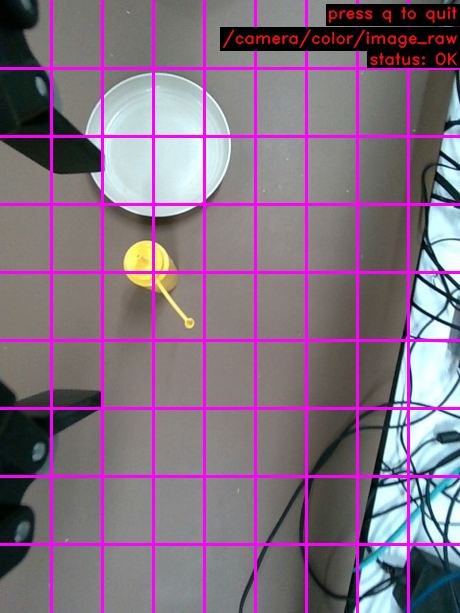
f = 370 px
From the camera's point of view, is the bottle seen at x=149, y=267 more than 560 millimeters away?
no
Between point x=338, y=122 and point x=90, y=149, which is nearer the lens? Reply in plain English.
point x=90, y=149
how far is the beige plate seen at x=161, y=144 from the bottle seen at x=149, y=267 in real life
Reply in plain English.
That's roughly 236 millimeters.
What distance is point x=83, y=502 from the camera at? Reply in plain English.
Around 515 millimeters.
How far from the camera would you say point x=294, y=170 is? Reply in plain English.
538 millimeters, roughly.
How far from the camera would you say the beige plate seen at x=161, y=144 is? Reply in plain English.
Depth: 520 millimeters.
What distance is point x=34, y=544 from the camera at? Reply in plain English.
Its depth is about 511 millimeters.
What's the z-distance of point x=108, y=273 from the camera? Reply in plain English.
520 millimeters, roughly.
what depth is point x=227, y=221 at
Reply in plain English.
That's 531 millimeters.
